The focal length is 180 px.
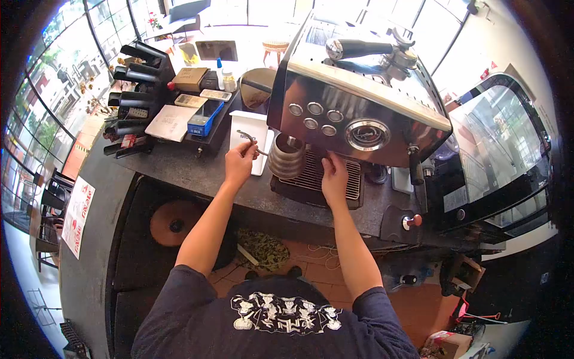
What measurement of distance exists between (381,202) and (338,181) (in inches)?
14.39

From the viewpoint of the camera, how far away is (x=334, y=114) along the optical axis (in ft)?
0.752

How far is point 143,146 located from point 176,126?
8.57 inches

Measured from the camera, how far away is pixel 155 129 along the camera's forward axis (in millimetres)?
589

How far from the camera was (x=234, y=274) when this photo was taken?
4.130 feet

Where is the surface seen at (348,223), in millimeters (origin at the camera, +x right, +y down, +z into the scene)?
(156, 97, 413)

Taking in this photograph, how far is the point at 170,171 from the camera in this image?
64.1 cm

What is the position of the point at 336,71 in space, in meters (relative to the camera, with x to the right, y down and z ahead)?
(0.066, -0.135, 0.188)

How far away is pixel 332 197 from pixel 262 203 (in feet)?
0.925

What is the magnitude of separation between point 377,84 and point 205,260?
0.443 m

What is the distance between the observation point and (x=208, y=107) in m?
0.880

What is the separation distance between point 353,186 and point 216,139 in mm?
525

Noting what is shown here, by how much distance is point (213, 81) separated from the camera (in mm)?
665

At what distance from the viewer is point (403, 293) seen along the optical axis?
1034mm

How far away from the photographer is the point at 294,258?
1.397 m

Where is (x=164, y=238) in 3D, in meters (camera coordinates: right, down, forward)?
(-0.592, 0.278, 0.749)

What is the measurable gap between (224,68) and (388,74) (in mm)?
600

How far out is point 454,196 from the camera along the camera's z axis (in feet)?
1.531
